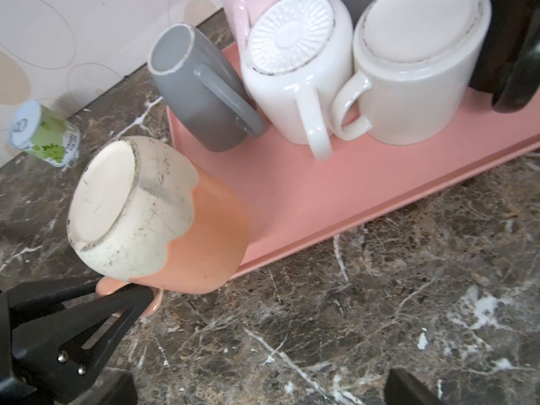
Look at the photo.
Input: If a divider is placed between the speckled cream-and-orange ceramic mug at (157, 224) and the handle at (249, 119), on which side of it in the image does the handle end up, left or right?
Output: right
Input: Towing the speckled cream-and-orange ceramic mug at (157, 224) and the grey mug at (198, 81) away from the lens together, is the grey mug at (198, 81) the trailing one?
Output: no
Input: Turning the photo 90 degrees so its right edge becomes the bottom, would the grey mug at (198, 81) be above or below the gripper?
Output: above
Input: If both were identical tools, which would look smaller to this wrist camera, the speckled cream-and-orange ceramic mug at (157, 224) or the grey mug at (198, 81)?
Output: the grey mug
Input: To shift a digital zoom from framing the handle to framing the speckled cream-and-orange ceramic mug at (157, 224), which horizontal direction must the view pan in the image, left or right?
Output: left
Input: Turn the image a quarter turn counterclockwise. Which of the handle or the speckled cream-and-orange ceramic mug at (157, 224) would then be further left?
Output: the handle
